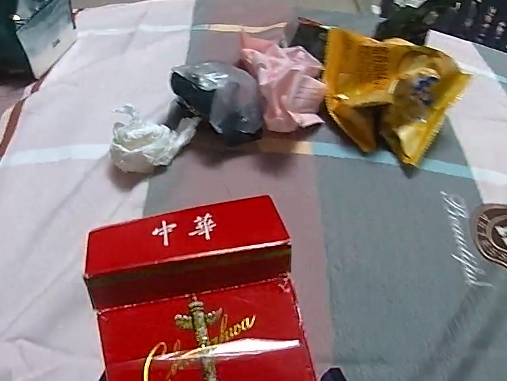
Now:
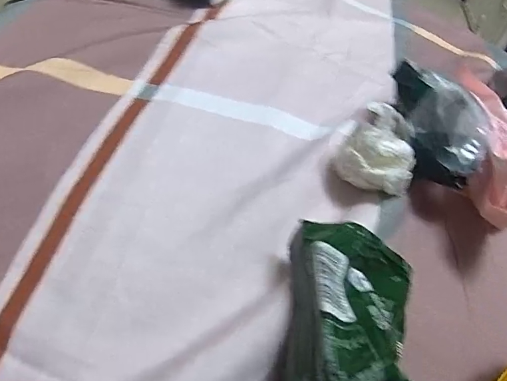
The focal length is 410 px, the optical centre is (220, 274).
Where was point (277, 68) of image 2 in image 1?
[80, 112]
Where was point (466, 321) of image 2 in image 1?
hidden
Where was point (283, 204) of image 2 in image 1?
[79, 208]
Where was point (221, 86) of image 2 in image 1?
[40, 142]
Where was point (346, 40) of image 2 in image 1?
[140, 65]
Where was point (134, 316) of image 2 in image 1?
out of view
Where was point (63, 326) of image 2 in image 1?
out of view
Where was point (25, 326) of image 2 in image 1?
out of view
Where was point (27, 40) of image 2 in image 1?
out of view
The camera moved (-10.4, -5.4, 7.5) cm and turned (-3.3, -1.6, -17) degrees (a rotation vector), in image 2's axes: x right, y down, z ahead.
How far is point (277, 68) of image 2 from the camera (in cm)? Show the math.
Match in image 1: (80, 112)
Lens distortion: too large to triangulate
Estimated depth ≈ 24.9 cm
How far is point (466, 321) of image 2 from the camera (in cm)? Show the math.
Match in image 1: hidden, so can't triangulate
Estimated depth ≈ 19.2 cm
